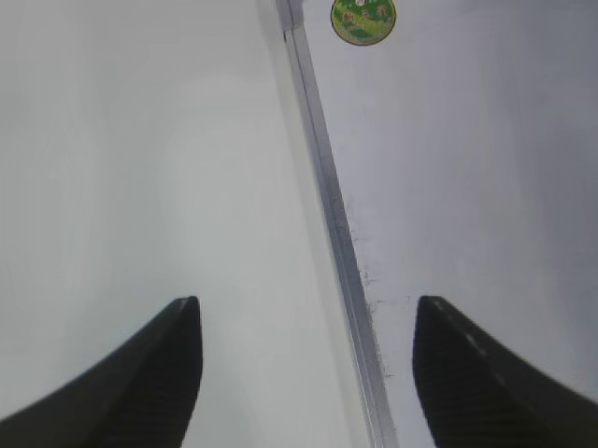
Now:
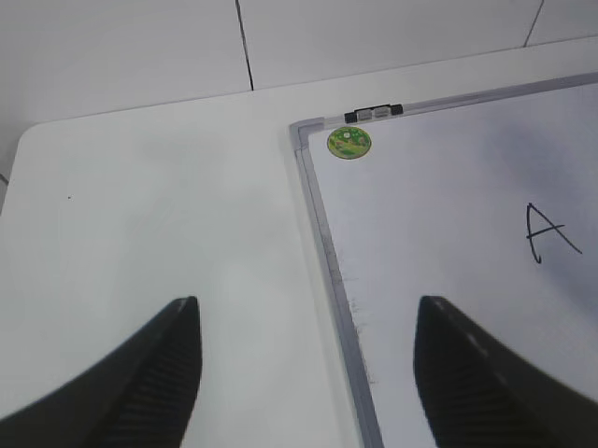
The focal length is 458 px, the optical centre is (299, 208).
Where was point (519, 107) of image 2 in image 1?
out of view
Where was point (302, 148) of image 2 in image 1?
[294, 28]
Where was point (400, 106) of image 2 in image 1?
out of view
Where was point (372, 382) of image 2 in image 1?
[387, 375]
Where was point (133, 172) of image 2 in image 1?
[43, 66]
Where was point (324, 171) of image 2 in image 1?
[326, 67]
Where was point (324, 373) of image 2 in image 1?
[328, 363]
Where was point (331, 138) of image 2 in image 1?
[336, 8]
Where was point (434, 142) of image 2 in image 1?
[490, 15]
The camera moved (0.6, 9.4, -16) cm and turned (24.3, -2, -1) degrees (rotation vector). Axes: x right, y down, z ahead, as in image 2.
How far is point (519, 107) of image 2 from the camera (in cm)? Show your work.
Same point in image 1: out of view, so can't triangulate
Depth: about 58.3 cm
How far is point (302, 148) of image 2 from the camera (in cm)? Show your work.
Same point in image 1: (294, 28)
Lens distortion: small
With the camera's turn undone = (294, 28) rotated by (-24.3, 2, 1) degrees = (311, 231)
Disparity in y = 231 - 148 = 83 px
Pixels from centre = 231 - 208 = 23 px
Depth = (focal length * move down - pixels from centre * move ahead) / disparity = (458 * 9.4 - 23 * (-16)) / 83 = (4305.2 - (-368)) / 83 = 4673.2 / 83 = 56.3 cm
